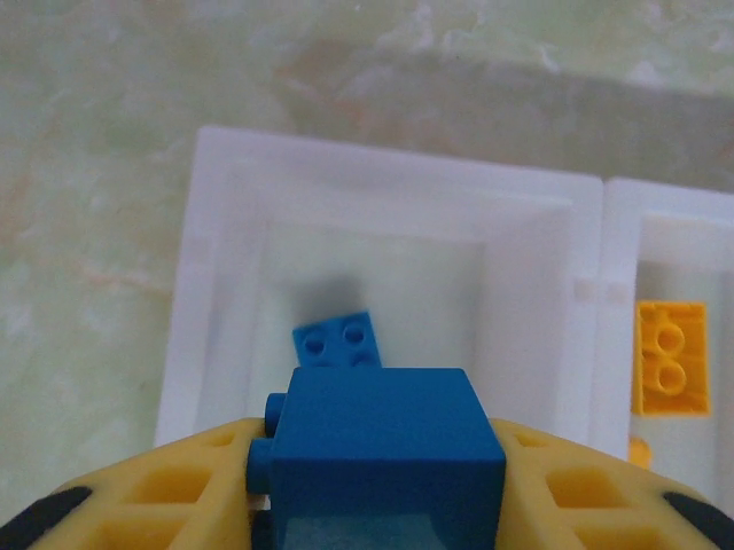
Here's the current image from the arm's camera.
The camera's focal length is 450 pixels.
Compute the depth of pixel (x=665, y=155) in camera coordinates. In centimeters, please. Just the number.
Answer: 22.3
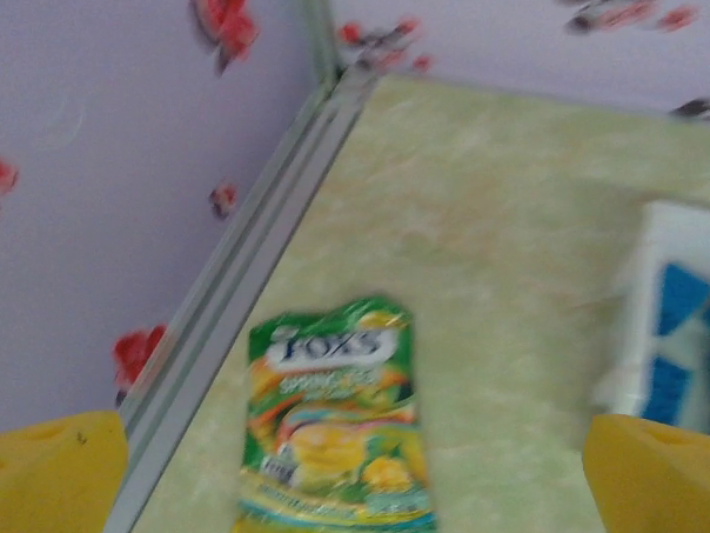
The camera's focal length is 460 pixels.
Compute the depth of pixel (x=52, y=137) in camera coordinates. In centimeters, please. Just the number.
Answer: 29.6
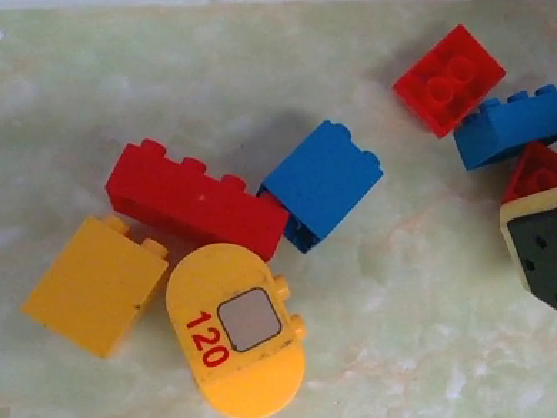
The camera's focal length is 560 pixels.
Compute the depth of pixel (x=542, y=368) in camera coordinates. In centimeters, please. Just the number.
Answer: 24.7
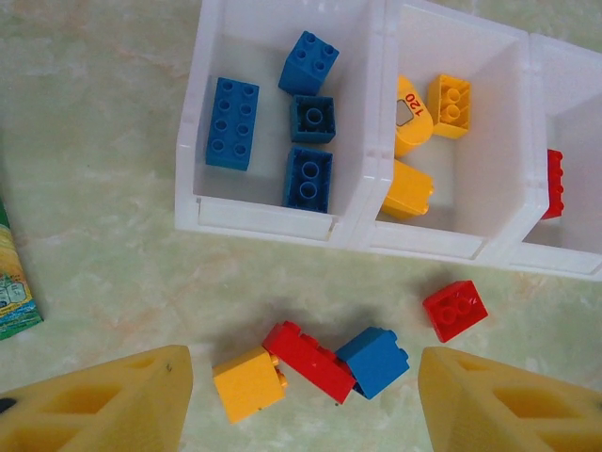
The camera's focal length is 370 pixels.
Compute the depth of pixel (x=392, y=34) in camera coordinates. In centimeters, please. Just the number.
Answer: 25.4
